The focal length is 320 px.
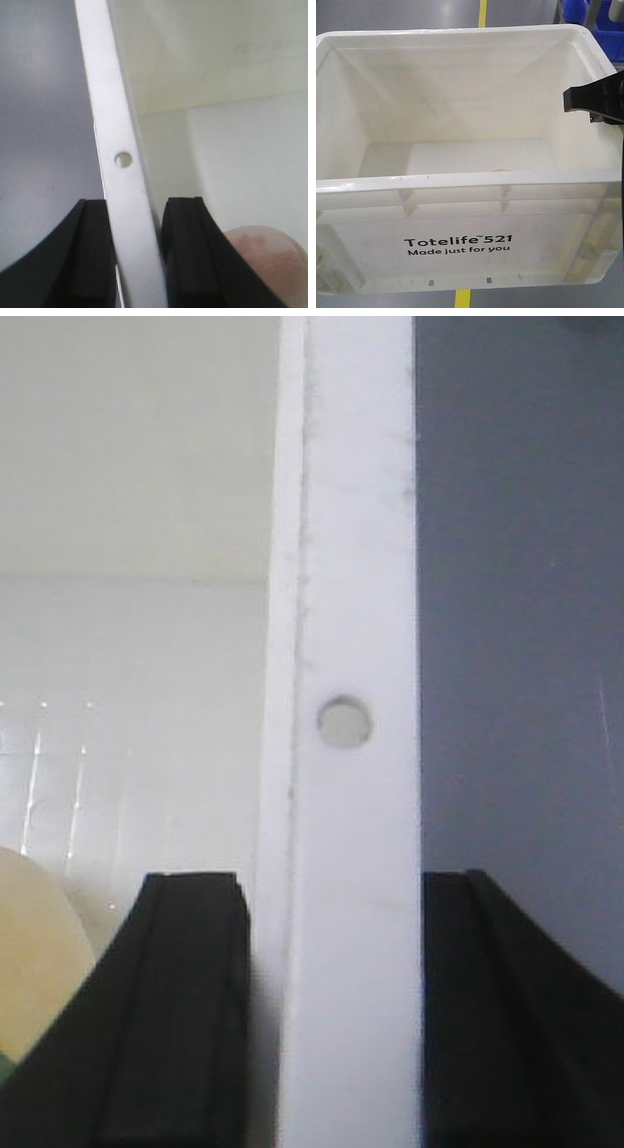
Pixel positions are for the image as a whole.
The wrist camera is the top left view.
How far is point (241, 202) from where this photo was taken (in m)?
0.33

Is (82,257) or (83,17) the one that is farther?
(83,17)

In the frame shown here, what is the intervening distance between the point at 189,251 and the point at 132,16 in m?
0.18

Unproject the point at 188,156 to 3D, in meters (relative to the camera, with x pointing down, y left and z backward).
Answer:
(0.003, -0.038, -0.352)

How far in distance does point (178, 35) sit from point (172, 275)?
0.19 meters

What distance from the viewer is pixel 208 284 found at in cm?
7.4

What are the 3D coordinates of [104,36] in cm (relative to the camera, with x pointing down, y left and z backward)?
(-4.4, 1.9, -11.6)

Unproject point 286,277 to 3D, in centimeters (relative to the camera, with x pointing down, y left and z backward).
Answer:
(10.1, -10.9, -27.2)

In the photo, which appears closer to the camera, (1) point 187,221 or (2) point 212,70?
(1) point 187,221

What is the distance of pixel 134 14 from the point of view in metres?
0.21

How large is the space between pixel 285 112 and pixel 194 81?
5.26 inches

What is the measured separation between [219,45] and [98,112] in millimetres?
181

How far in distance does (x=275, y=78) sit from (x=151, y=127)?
0.15 m

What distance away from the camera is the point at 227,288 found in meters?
0.07

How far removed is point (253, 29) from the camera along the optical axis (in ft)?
0.83

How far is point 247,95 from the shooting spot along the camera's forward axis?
14.67 inches

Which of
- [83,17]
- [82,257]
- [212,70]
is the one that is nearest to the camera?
[82,257]

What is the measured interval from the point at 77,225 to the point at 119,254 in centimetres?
1.6

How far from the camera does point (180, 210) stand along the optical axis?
0.10 metres

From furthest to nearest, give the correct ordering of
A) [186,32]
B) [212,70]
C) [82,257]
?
[212,70]
[186,32]
[82,257]

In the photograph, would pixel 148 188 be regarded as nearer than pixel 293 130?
Yes

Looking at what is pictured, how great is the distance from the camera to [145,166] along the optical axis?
112 millimetres

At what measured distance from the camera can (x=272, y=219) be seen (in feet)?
1.05
